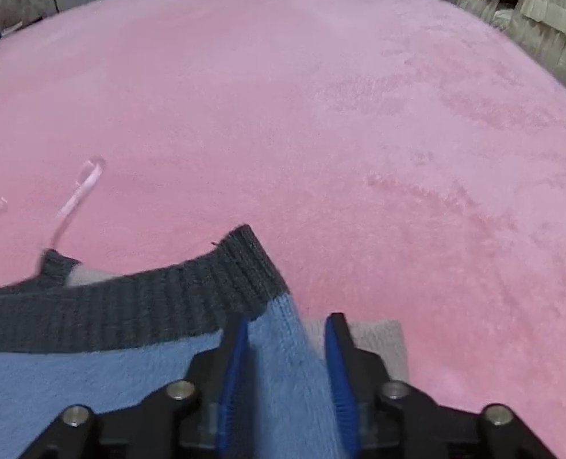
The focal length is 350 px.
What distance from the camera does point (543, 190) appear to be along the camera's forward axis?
0.19 meters

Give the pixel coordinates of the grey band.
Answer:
(83, 300)

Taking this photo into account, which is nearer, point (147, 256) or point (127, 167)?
point (147, 256)

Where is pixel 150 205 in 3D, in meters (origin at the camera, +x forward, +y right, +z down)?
(0.208, -0.082, -0.015)

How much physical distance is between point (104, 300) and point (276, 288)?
0.08m

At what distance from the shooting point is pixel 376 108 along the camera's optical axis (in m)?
0.25

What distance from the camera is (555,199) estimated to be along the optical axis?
184 mm

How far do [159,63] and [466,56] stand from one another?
0.35m

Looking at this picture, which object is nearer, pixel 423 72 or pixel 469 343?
pixel 469 343

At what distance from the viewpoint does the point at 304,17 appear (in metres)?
0.43

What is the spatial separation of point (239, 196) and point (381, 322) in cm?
11.1

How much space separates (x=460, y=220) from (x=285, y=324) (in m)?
0.12

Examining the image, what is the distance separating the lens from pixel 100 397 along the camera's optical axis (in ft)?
0.38

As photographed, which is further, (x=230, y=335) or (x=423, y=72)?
(x=423, y=72)

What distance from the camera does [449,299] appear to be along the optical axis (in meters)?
0.15

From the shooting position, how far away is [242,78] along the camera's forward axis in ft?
1.01

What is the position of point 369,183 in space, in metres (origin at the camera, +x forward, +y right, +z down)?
(0.202, 0.051, -0.027)

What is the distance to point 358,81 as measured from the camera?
0.936 ft
